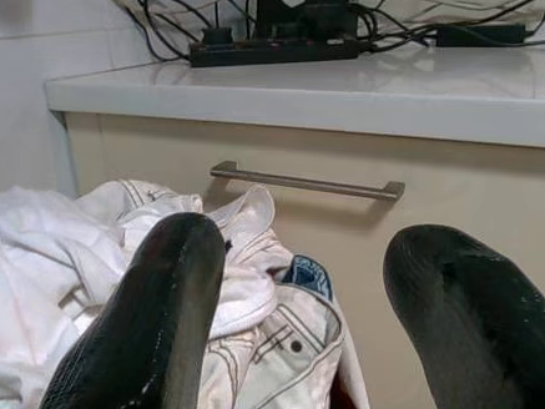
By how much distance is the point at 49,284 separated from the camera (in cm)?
24.9

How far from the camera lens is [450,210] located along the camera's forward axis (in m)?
0.43

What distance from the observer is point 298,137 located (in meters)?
0.47

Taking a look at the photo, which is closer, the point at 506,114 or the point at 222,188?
the point at 506,114

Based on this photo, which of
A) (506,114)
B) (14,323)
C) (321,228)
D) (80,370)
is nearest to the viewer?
(80,370)

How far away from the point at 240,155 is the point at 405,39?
1.342 ft

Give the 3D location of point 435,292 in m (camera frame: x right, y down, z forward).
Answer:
(0.026, 0.014, 0.082)

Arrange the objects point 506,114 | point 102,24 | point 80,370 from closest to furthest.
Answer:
1. point 80,370
2. point 506,114
3. point 102,24

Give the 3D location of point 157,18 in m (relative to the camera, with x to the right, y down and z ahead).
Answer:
(-0.169, -0.273, 0.733)

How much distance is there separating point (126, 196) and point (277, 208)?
6.23 inches

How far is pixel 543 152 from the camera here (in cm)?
38.3

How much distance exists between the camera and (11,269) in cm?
24.2

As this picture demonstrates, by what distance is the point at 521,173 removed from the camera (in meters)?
0.39

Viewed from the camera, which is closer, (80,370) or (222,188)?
(80,370)

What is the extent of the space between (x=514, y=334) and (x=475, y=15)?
84.8cm

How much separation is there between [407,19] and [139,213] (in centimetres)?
64.5

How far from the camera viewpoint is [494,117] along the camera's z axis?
38.3 centimetres

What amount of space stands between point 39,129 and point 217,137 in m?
0.24

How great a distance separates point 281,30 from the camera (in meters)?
0.72

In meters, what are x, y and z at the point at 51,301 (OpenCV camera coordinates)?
(-0.108, 0.047, 0.243)

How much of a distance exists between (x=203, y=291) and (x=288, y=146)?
39.7 centimetres

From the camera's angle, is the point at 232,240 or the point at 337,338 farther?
the point at 232,240

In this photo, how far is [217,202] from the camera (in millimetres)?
545
